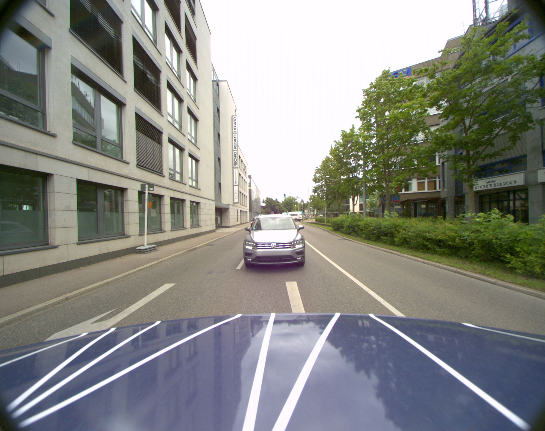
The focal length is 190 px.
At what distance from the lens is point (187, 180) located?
1368 cm

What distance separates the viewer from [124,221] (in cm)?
799

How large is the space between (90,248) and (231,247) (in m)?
5.87

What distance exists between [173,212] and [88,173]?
5.85 metres

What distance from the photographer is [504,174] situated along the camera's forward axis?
42.1 feet

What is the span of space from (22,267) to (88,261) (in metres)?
1.65

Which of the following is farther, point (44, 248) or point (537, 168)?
point (537, 168)

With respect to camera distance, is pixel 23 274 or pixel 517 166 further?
pixel 517 166

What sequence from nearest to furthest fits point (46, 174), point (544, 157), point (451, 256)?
point (46, 174), point (451, 256), point (544, 157)

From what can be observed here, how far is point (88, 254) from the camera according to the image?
20.6ft

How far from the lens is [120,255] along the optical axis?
24.9 ft

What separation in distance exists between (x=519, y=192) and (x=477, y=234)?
15.5 meters

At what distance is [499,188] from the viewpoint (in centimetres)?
1285

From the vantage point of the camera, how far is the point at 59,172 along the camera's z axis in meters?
5.50

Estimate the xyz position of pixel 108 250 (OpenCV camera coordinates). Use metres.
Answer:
(-6.09, 1.20, 7.06)

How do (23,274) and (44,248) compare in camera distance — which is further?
(44,248)

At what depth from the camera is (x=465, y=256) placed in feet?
18.7

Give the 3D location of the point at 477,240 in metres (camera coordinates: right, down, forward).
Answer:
(5.58, 0.63, 5.24)

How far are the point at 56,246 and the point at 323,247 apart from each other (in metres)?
10.1

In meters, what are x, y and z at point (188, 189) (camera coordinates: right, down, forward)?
(-6.14, -2.05, 13.75)

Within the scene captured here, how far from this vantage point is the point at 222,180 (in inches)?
1055

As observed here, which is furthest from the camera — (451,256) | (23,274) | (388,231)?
(388,231)

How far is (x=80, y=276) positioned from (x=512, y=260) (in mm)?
11675
